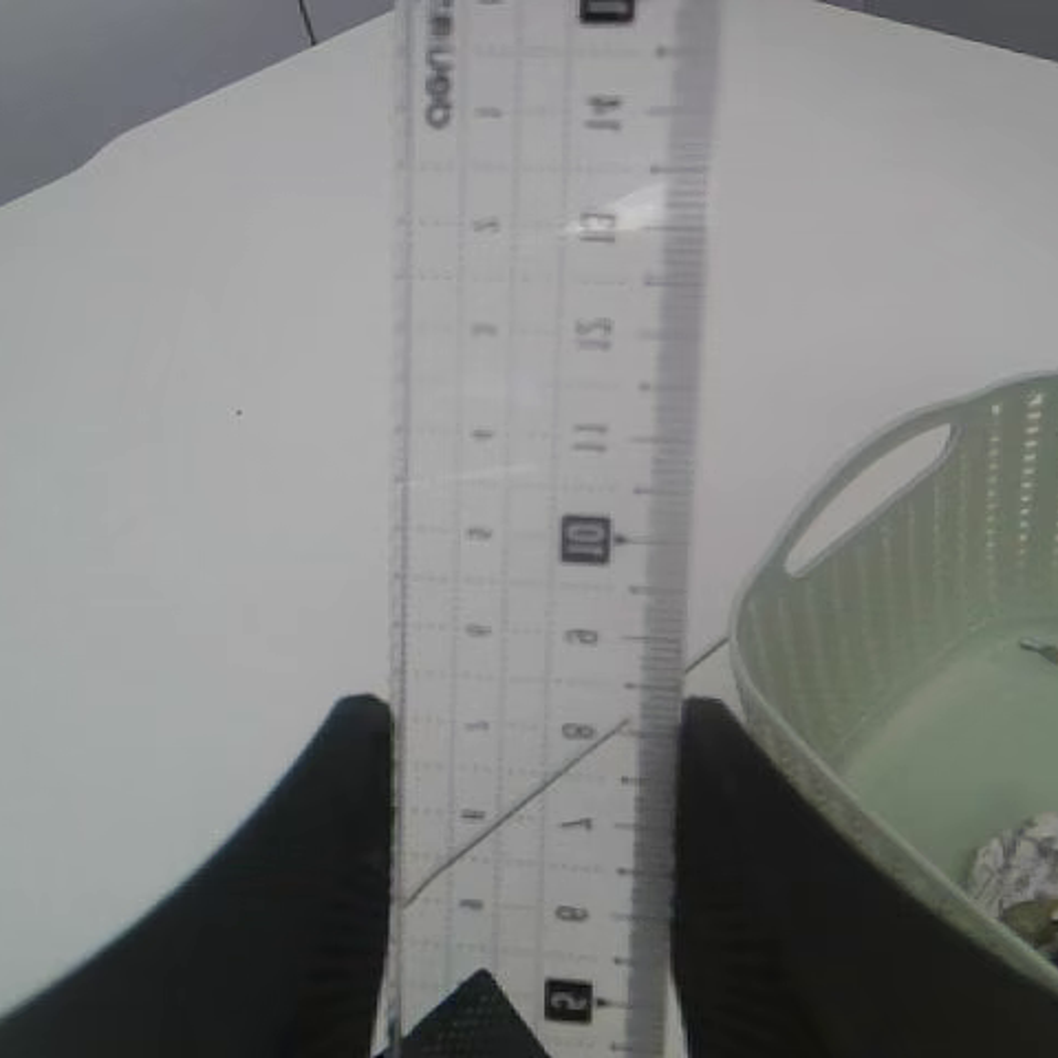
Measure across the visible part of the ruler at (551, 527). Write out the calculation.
Real span ≈ 3.2 cm
Opposite edges: (393, 525), (688, 529)
Apparent span = sqrt((688 - 393)^2 + (529 - 525)^2) = 295 px
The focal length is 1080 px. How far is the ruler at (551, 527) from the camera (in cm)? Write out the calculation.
Depth = focal length * real span / apparent span = 1080 * 3.2 / 295 = 11.7 cm
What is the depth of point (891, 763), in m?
0.327
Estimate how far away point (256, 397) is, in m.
0.521
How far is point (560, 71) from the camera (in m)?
0.106
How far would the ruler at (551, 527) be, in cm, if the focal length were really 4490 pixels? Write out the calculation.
Depth = focal length * real span / apparent span = 4490 * 3.2 / 295 = 48.7 cm
